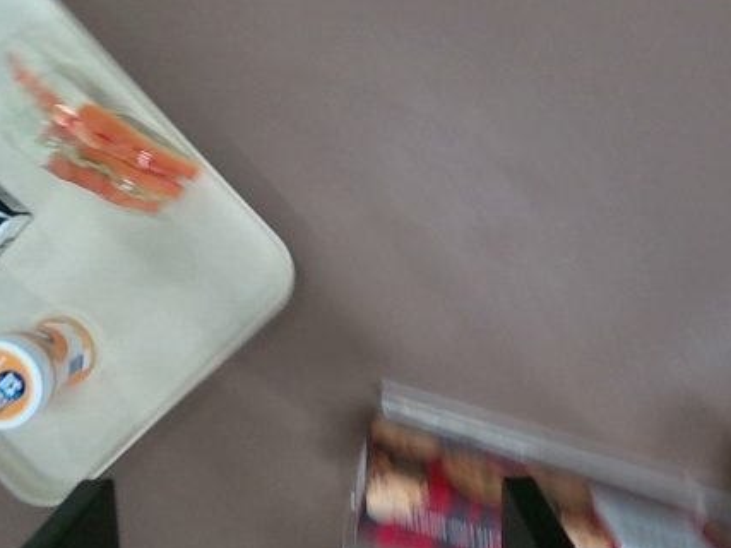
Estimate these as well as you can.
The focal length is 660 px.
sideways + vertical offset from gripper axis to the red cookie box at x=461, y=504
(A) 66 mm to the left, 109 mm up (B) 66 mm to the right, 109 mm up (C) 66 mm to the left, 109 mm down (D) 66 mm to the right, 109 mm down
D

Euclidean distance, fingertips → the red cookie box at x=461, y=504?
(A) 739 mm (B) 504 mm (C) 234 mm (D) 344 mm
C

